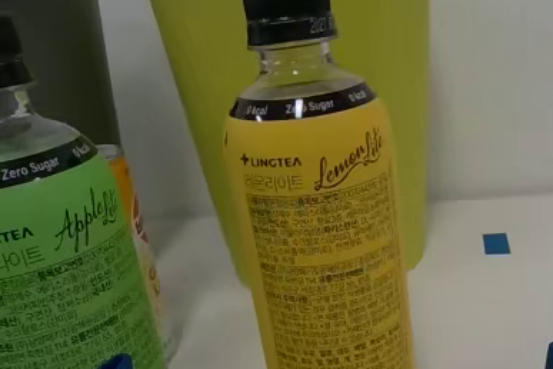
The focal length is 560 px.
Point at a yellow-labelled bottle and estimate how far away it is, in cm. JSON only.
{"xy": [310, 163], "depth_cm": 18.2}
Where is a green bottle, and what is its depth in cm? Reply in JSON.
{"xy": [70, 275], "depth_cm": 16.4}
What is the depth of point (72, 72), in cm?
35.9
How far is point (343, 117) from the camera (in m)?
0.183
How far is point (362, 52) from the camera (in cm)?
33.3
